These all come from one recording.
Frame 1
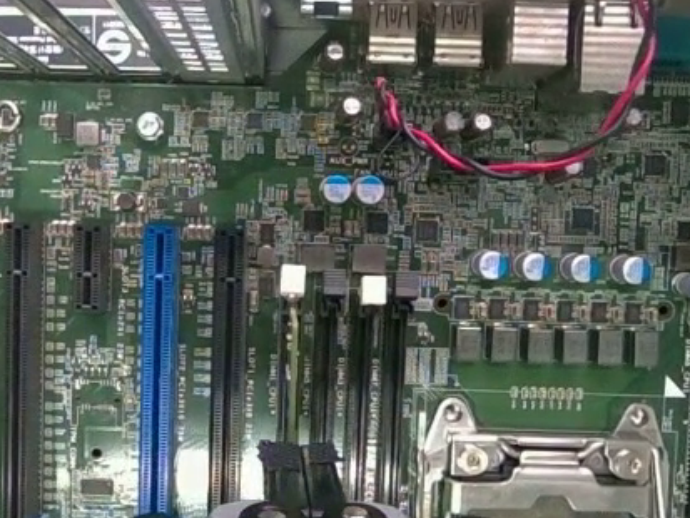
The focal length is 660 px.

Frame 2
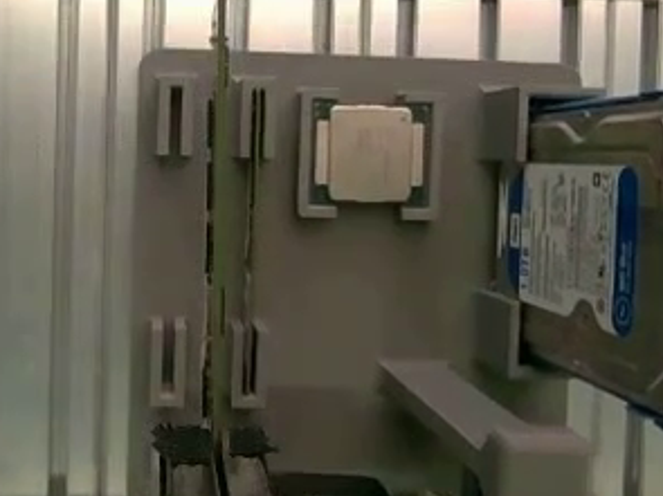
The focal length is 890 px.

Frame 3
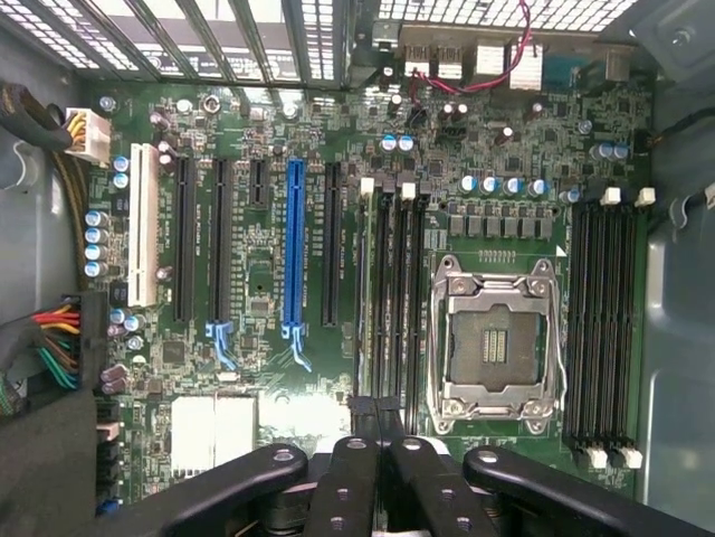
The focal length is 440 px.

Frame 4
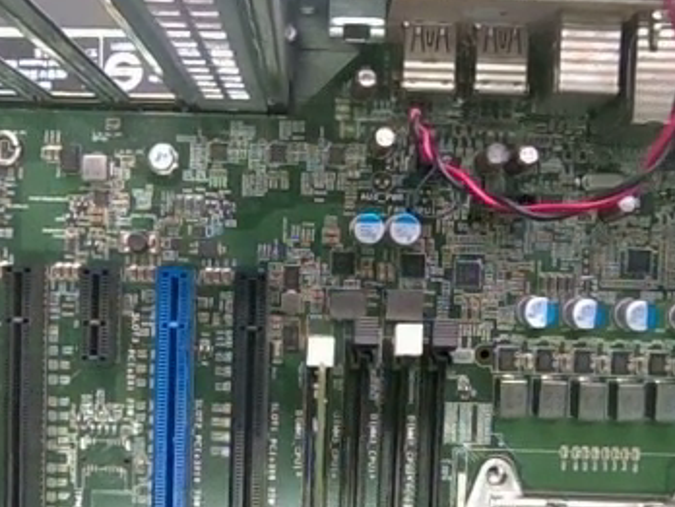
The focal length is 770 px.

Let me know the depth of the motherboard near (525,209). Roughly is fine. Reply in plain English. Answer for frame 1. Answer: The camera is 20 cm from the motherboard near (525,209).
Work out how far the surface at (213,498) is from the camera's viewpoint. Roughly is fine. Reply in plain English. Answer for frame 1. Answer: 20 cm.
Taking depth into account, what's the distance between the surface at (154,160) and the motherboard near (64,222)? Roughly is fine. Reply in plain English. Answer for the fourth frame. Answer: approx 3 cm
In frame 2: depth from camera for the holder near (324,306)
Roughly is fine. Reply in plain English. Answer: I'd estimate 42 cm.
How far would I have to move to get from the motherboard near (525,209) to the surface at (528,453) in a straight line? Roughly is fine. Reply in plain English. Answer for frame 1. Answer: 7 cm or so.
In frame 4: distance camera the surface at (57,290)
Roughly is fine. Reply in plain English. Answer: Estimated at 21 cm.
